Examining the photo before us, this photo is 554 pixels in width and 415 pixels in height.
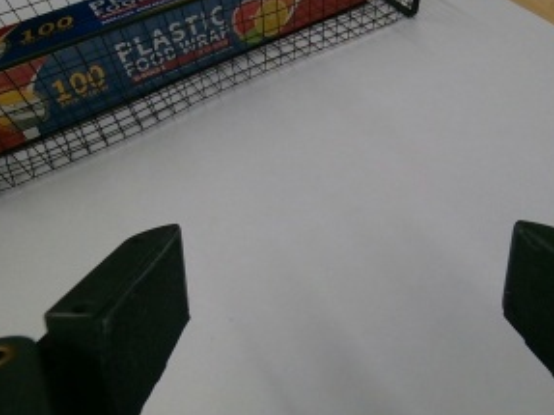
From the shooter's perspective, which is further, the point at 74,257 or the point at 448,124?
the point at 448,124

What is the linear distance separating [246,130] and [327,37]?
0.12 m

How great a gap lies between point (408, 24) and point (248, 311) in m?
0.29

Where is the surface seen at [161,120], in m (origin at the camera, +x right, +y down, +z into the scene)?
(-0.084, -0.064, 0.318)

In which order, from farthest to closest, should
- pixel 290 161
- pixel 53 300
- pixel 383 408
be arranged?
pixel 290 161, pixel 53 300, pixel 383 408

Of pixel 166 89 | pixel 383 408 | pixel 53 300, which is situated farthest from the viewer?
pixel 166 89

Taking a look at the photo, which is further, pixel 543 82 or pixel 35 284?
pixel 543 82

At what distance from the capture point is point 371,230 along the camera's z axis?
24.5cm

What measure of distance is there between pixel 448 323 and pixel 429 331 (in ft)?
0.04

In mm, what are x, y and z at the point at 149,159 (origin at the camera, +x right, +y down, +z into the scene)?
(-87, -33, 297)

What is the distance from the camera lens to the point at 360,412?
189 millimetres

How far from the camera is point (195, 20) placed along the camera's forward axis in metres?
0.32

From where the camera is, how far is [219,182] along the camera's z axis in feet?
0.91

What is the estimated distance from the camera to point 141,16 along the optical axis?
10.01 inches

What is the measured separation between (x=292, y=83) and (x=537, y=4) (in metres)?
0.27

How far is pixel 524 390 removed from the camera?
0.607ft

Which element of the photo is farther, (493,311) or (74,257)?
(74,257)

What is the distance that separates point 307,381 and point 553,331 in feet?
0.47

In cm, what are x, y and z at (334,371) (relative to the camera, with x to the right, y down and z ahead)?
(2.8, 8.0, 20.1)

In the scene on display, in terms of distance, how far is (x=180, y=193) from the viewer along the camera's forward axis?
0.905 feet

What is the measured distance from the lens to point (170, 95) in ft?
1.10

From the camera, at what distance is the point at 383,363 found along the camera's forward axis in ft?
0.66

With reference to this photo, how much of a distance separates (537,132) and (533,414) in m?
0.19
